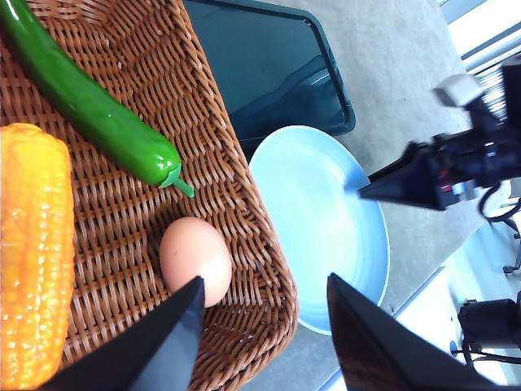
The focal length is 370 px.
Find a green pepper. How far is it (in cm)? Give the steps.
Location: (89, 106)
Edges: (72, 123), (105, 89)
Span in pixels = √((105 − 72)² + (123 − 89)²) = 47 px
Actual span ≈ 2.9 cm
Depth = focal length × actual span ÷ span in pixels = 370 × 2.9 ÷ 47 = 22.8 cm
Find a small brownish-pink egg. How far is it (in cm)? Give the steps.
Location: (196, 258)
Edges: (159, 245), (231, 275)
Span in pixels = √((231 − 159)² + (275 − 245)²) = 78 px
Actual span ≈ 5.1 cm
Depth = focal length × actual span ÷ span in pixels = 370 × 5.1 ÷ 78 = 24.2 cm
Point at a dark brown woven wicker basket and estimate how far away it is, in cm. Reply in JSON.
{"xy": [243, 204], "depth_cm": 26.1}
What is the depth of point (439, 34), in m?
0.836
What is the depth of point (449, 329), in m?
0.498
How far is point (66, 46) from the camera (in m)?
0.259
